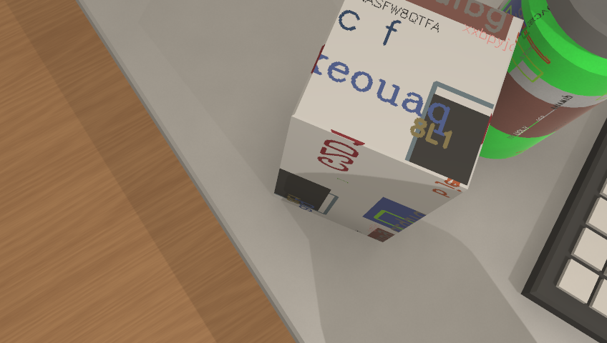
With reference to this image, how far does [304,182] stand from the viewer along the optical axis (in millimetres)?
261

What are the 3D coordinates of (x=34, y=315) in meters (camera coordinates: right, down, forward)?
(-0.463, 0.248, 1.019)

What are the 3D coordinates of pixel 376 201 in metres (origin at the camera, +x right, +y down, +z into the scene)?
(0.030, 0.012, 0.244)

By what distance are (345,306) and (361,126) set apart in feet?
0.443

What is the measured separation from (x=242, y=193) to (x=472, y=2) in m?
0.153

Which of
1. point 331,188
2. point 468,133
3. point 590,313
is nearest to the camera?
point 468,133

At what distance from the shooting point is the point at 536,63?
0.230 metres

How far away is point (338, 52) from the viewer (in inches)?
7.85

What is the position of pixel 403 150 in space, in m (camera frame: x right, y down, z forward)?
(0.032, -0.007, 0.193)

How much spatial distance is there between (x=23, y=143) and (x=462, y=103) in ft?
3.479

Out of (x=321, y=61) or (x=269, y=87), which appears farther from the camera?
(x=269, y=87)

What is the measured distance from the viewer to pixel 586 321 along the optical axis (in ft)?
0.970

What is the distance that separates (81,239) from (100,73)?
0.321 m

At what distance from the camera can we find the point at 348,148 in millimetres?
200

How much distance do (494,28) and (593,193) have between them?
15.0 cm

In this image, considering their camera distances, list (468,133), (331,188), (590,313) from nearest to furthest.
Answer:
1. (468,133)
2. (331,188)
3. (590,313)

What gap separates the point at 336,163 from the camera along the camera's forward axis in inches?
8.64

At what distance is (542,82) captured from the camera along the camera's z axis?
9.31 inches

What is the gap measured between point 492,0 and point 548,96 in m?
0.134

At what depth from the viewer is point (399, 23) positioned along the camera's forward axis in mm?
204

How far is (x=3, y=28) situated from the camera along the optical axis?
114.7cm

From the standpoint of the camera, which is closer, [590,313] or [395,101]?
[395,101]

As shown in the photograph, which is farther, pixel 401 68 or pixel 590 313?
pixel 590 313
